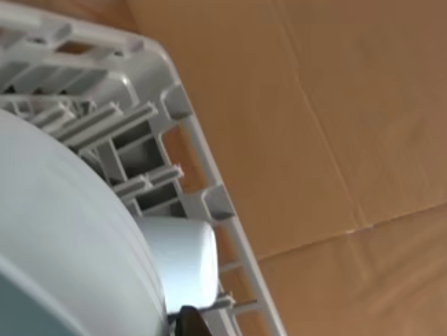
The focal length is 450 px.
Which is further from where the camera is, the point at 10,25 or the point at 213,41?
the point at 213,41

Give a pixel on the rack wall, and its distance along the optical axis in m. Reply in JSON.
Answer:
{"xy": [183, 115], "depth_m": 0.399}

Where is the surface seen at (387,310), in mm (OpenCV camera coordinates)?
(190, 168, 547)

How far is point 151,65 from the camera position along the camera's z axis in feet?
1.263

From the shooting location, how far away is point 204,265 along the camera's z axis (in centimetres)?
28.8

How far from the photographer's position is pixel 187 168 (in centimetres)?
40.9

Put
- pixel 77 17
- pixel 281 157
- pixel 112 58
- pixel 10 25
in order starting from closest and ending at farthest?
pixel 10 25 → pixel 112 58 → pixel 77 17 → pixel 281 157

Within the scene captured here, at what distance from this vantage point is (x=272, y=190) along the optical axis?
571mm

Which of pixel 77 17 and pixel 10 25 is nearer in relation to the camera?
pixel 10 25

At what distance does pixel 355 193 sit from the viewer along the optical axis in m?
0.539

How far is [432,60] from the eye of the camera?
49.2 cm

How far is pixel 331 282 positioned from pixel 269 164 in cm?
16.4

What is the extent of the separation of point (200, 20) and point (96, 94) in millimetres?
235

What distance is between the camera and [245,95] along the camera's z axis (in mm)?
565

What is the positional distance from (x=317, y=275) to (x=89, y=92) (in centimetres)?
35.9

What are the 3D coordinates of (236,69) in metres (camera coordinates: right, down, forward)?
(0.013, -0.122, 0.564)

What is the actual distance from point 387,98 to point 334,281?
0.733 feet

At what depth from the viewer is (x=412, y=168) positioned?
51.4 cm
